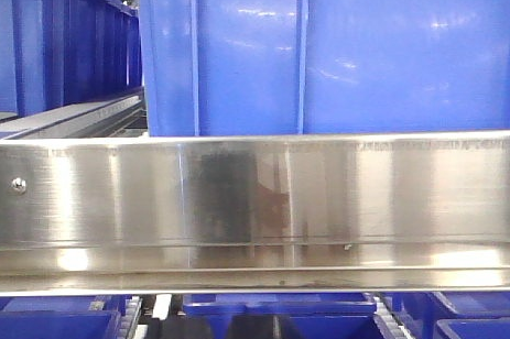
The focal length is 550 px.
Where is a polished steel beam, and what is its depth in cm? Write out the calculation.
Position in the image: (420, 211)
Edge pixels: (209, 138), (211, 290)
Apparent size = sqrt((211 - 209)^2 + (290 - 138)^2) = 152 px
Real size: about 9.6 cm
Distance = focal length * real size / apparent size = 550 * 9.6 / 152 = 34.7 cm
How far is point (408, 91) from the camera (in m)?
0.342
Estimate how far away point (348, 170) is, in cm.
32.5
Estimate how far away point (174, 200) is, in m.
0.332
